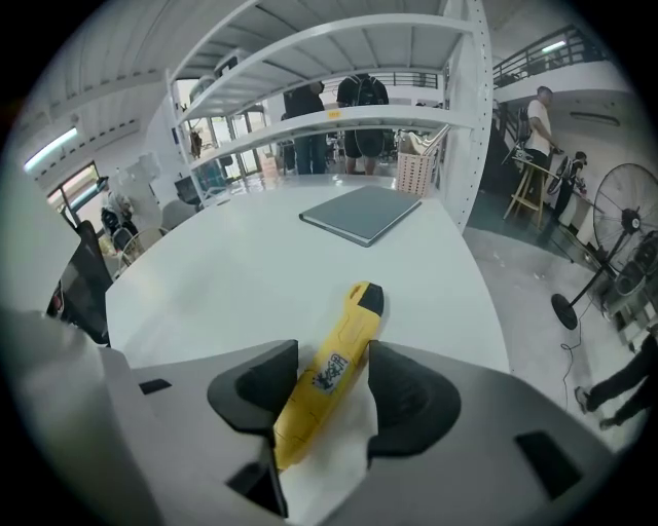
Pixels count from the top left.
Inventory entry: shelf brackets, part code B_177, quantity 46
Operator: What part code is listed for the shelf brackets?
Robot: The part code listed for the shelf brackets is B_177.
Operator: Compute the norm of the vector from pixel <327, 359> to the yellow utility knife at <355, 330>. Measure in inches. Digits only.
Robot: 1.1
Operator: between pixel <449, 220> and pixel <286, 302> which is further from camera
Robot: pixel <449, 220>
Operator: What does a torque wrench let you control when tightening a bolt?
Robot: The tightening torque applied
Operator: Give the depth of pixel <327, 359> relative to the camera. Measure in inches. Digits only.
Robot: 3.7
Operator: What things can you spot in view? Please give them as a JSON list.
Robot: ["yellow tool", "grey notebook", "white table", "white metal shelf", "woven basket", "standing fan", "wooden stool", "strip lights", "people", "gripper fingers"]
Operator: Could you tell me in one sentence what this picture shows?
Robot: A gripper with black fingers is positioned around a yellow tool on a white table, with a grey notebook, a white shelf and several people in a workshop-like room beyond.
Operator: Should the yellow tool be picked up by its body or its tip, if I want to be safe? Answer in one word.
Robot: Body
Operator: camera to the yellow utility knife at <355, 330> distance pls
Measure in inches. Digits only.
Robot: 4.1
